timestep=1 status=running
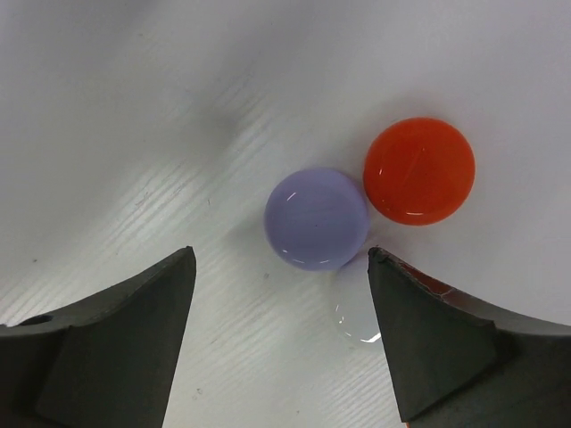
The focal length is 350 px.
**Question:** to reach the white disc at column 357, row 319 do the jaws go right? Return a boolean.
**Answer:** true

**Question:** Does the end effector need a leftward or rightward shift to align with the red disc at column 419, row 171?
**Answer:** right

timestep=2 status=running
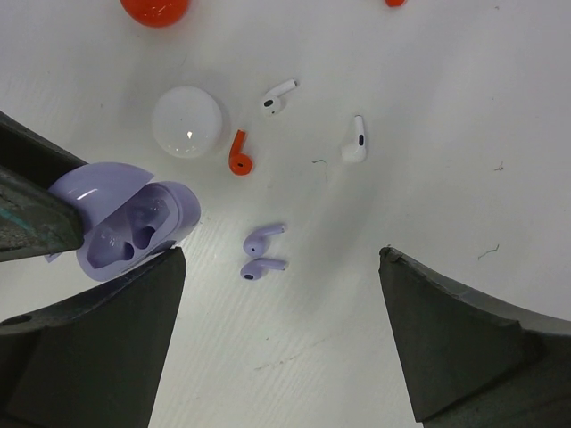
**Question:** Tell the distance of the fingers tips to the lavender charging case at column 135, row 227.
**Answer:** ~5.9 cm

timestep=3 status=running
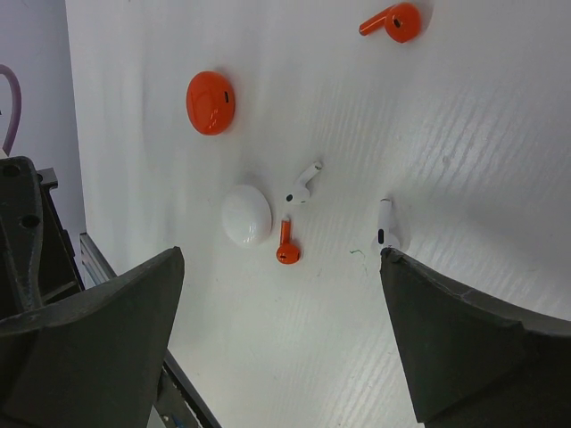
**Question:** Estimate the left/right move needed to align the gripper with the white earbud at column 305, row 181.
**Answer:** right 1.5 cm

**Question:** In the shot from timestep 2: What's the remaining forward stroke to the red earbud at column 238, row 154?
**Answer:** ~10.7 cm

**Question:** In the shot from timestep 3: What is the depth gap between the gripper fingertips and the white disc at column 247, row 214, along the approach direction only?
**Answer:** ~8.0 cm

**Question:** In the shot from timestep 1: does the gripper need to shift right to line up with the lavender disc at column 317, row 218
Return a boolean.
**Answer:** true

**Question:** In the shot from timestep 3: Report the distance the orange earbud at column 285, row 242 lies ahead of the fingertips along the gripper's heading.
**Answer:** ~6.1 cm

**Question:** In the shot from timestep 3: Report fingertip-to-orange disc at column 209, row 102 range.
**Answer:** ~16.1 cm

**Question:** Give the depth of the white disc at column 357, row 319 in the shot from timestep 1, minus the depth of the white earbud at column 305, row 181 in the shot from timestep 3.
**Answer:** -4.1 cm

